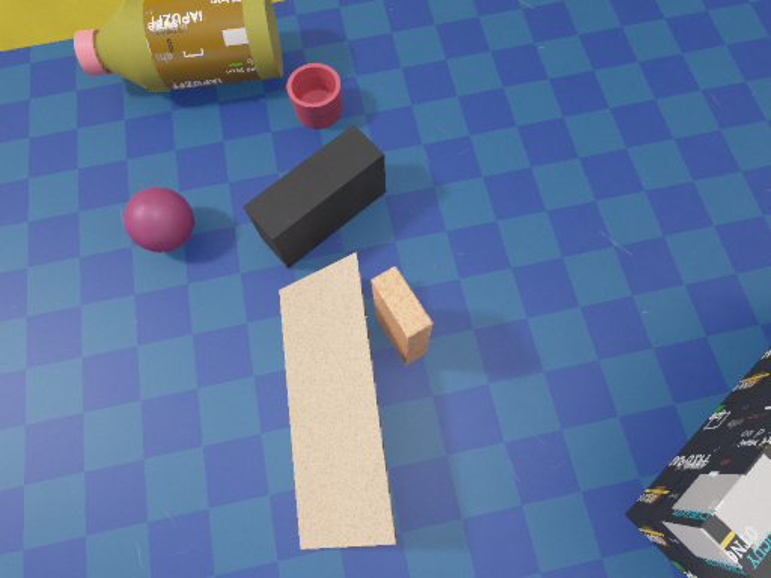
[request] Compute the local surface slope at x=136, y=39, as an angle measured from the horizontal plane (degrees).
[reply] 37 deg.
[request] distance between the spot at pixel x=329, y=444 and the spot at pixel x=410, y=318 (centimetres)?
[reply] 9.2 centimetres.
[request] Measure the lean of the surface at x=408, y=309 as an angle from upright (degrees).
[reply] 90 deg.
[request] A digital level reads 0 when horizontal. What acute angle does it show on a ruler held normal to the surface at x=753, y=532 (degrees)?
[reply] 90 deg.
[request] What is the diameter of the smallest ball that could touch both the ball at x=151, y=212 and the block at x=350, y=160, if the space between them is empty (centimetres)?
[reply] 4.2 centimetres.
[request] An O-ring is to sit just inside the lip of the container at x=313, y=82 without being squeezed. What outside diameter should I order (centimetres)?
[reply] 3.2 centimetres.
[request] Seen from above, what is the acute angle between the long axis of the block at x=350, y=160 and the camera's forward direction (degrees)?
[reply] 52 deg.
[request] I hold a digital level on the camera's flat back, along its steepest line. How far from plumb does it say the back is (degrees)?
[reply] 71 deg.
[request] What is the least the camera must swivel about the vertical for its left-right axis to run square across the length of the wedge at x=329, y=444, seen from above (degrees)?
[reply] 4 deg.
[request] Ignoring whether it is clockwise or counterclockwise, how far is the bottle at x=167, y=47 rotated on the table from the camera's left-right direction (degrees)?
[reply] 7 deg.
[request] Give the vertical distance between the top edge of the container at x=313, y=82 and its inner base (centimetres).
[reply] 2.2 centimetres.
